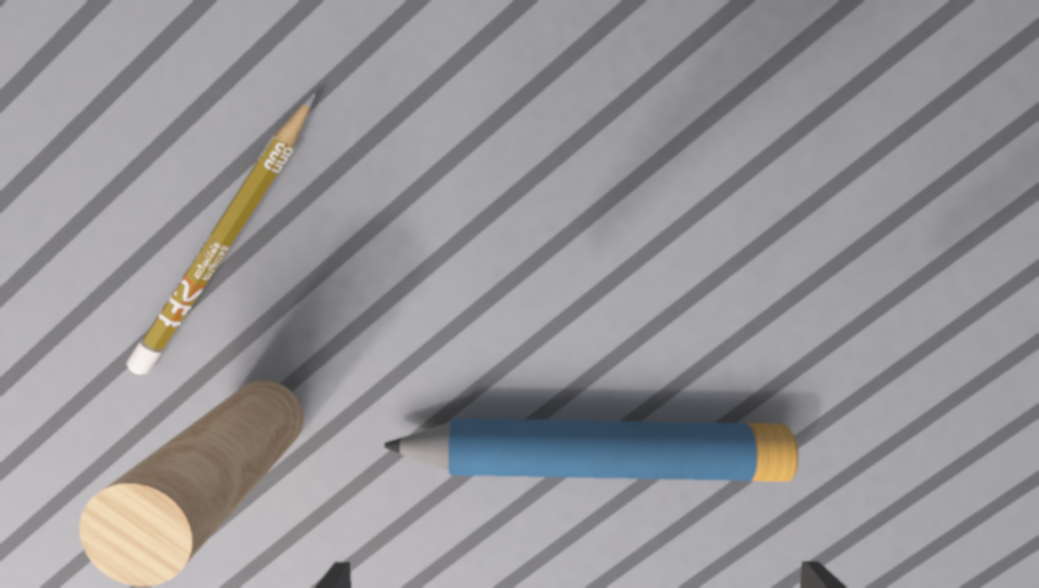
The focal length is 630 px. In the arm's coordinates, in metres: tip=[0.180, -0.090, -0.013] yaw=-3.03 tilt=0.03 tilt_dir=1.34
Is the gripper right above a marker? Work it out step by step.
Marker: at (607, 450)
Going straight down, the gripper lands at: (560, 445)
Gap right in the image: about 0.014 m
Gap up in the image: about -0.002 m
Image right, in the arm's axes = (cos(yaw), sin(yaw)) = (cos(-3.03), sin(-3.03)) = (-0.994, -0.111)
Image up, in the arm's axes = (-sin(yaw), cos(yaw)) = (0.111, -0.994)
Move = gap right * image right + gap up * image up = 0.014 * (-0.994, -0.111) + (-0.002) * (0.111, -0.994) = (-0.014, 0.000) m
Goal = tip + move = (0.180, -0.090) + (-0.014, 0.000) = (0.166, -0.090) m
Length of the move = sqrt((-0.014)^2 + 0.000^2) = 0.014 m
Lined up (within 0.02 m)? 0.014 < 0.02, so yes
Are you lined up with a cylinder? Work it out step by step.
Cylinder: at (189, 486)
Going straight down, the gripper lands at: (560, 445)
Gap right in the image: about -0.087 m
Gap up in the image: about 0.011 m (as if seen from straight overhead; perspective puts the point's pixel below the landing spot)
Image right, in the arm's axes = (cos(yaw), sin(yaw)) = (cos(-3.03), sin(-3.03)) = (-0.994, -0.111)
Image up, in the arm's axes = (-sin(yaw), cos(yaw)) = (0.111, -0.994)
Move = gap right * image right + gap up * image up = -0.087 * (-0.994, -0.111) + 0.011 * (0.111, -0.994) = (0.088, -0.001) m
Goal = tip + move = (0.180, -0.090) + (0.088, -0.001) = (0.268, -0.091) m
Length of the move = sqrt(0.088^2 + (-0.001)^2) = 0.088 m
Lined up (within 0.02 m)? 0.088 >= 0.02, so no
